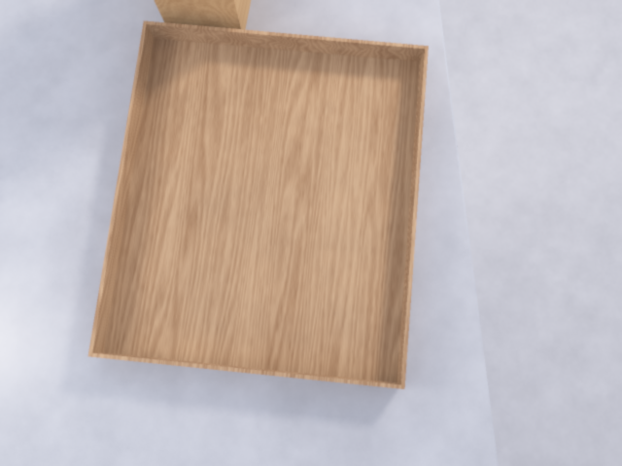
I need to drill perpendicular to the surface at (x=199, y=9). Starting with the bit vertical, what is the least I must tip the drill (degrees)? 90
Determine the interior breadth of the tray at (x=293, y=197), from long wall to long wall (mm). 266
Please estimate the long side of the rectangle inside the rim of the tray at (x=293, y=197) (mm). 310
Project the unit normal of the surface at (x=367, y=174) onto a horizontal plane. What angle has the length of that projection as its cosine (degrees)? 90
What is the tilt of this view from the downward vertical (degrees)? 10
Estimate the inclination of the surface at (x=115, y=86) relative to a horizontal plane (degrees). 0
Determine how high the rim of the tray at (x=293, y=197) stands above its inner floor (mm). 27
